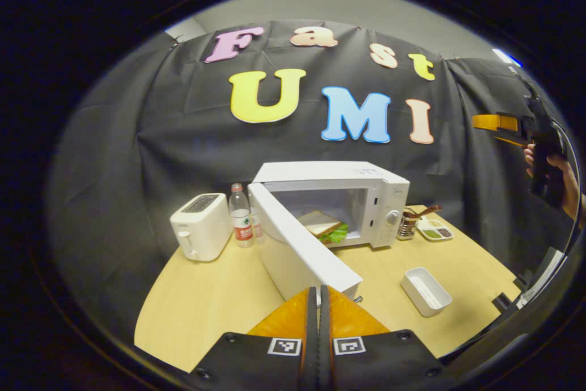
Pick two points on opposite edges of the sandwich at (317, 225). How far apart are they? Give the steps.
True span ≈ 17.5 cm
Edges: (299, 217), (343, 238)
Span in pixels = √((343 − 299)² + (238 − 217)²) = 49 px
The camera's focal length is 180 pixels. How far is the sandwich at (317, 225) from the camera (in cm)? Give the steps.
Depth = focal length × true span ÷ span in pixels = 180 × 17.5 ÷ 49 = 64.3 cm
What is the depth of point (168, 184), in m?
0.639
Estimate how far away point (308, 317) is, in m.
0.089
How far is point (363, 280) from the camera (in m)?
0.457
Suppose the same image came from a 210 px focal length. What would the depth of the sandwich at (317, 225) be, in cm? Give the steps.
Depth = focal length × true span ÷ span in pixels = 210 × 17.5 ÷ 49 = 75.0 cm
